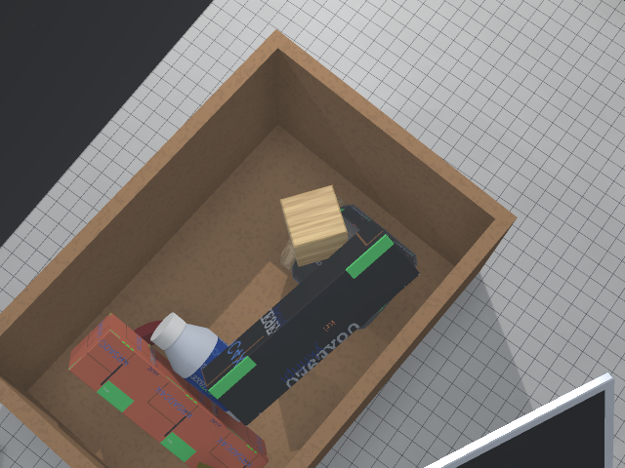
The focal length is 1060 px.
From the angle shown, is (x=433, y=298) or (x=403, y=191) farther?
(x=403, y=191)

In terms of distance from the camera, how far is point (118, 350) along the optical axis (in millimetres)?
858

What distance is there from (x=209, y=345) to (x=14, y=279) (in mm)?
245

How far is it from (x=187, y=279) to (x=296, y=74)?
0.753 feet

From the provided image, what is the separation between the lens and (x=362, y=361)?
3.280 feet

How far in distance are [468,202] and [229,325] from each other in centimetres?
26.6

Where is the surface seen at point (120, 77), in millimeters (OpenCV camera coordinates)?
(-253, -207, 1402)

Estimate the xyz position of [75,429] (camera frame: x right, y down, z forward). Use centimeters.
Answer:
(-21.7, 17.9, 97.3)

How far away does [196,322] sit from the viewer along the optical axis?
1006mm

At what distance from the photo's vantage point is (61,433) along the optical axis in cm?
82.0

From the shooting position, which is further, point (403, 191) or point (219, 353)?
point (403, 191)

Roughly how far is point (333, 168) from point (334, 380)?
8.30 inches

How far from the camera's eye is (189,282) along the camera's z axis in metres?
1.017

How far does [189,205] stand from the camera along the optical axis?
39.65 inches

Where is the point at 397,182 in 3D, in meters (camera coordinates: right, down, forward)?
(0.077, -0.046, 0.960)

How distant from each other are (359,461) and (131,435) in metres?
0.211

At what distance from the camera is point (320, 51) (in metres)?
1.096

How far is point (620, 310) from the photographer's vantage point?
1025mm

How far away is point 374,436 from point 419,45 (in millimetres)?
404

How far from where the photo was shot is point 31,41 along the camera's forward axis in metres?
1.140
